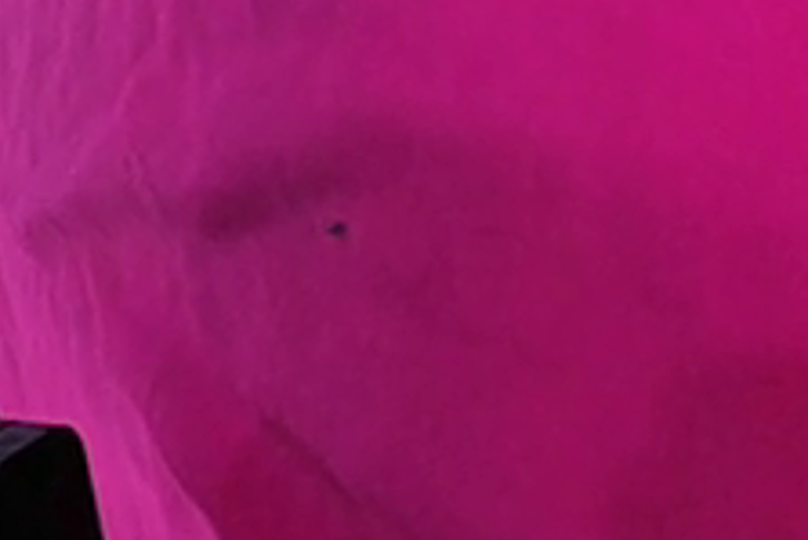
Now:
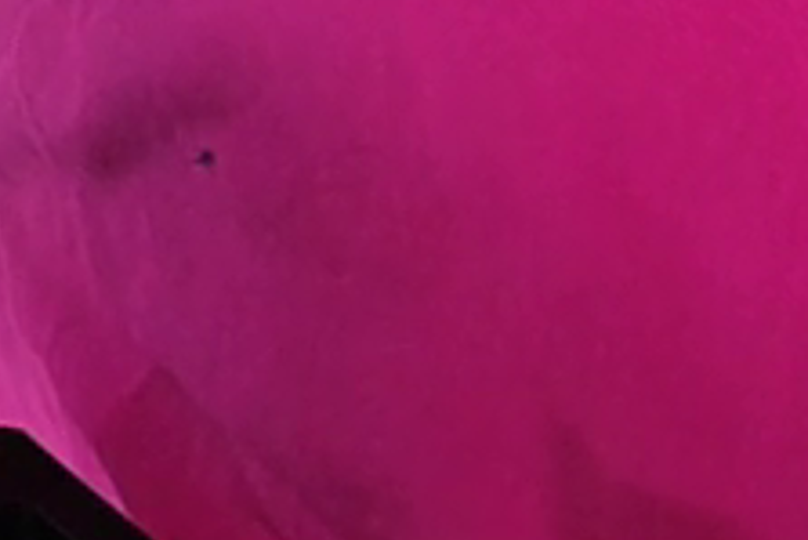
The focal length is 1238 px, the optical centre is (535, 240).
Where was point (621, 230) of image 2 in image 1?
[765, 327]
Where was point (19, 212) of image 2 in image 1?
[116, 263]
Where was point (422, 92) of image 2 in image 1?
[571, 189]
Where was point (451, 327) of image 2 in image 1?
[589, 404]
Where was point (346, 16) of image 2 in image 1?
[494, 112]
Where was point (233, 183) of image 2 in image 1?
[364, 256]
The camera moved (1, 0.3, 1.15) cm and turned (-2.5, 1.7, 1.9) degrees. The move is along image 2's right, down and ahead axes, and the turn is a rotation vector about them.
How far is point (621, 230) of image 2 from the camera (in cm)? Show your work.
In image 1: (765, 327)
Lens distortion: small
With the camera's turn undone = (765, 327) rotated by (2.5, -1.7, -1.9) degrees = (729, 266)
Shift in x = 729 − 621 = 108 px
Pixels from centre = 729 − 535 = 194 px
Depth = (focal length × move right − pixels from centre × move ahead) ÷ shift = (1238 × 1 − 194 × 1.15) ÷ 108 = (1238 − 223.1) ÷ 108 = 1014.9 ÷ 108 = 9.4 cm
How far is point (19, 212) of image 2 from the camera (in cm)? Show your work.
In image 1: (116, 263)
Lens distortion: too large to triangulate
Depth by eye ≈ 25.4 cm
